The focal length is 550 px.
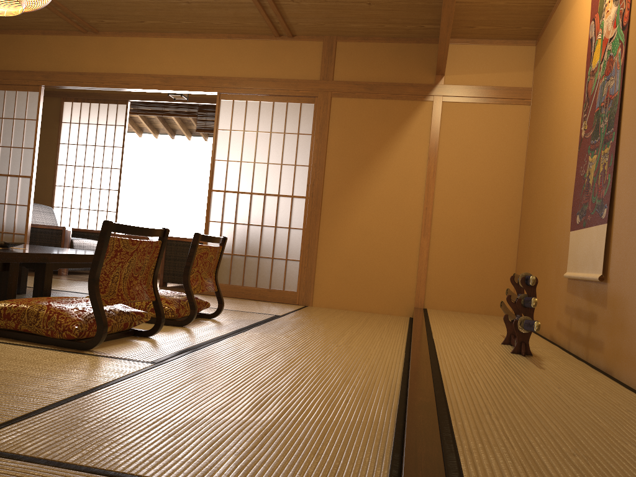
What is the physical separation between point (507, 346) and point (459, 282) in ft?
6.47

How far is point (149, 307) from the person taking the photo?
3.15 m

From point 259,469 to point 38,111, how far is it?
5525 mm

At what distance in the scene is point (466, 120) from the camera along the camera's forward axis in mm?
4859

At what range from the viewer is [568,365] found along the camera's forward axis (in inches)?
97.1

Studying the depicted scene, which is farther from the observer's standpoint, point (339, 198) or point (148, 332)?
point (339, 198)

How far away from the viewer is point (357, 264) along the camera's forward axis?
5.00m

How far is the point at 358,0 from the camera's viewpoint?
4338 millimetres

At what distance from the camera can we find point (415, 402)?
1.57 metres

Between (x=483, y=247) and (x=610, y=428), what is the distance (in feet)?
11.3

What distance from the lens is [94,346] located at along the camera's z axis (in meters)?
2.26

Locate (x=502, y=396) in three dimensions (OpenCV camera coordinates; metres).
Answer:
(0.58, 0.46, 1.74)

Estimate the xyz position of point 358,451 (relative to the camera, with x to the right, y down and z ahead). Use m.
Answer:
(0.10, 0.51, 1.39)

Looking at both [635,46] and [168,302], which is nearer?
[635,46]

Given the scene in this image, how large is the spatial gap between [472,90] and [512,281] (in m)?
2.46

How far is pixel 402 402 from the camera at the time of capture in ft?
6.29

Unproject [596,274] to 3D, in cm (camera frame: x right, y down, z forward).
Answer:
(129, 11, 255)

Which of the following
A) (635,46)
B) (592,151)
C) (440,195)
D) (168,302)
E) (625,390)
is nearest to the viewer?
(625,390)

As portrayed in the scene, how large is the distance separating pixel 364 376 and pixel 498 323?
84.5 inches

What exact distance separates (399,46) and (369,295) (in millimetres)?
2266

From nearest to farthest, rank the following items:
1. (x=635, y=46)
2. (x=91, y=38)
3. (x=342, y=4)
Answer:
1. (x=635, y=46)
2. (x=342, y=4)
3. (x=91, y=38)

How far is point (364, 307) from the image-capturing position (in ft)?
16.3

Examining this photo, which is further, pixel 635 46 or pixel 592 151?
pixel 592 151
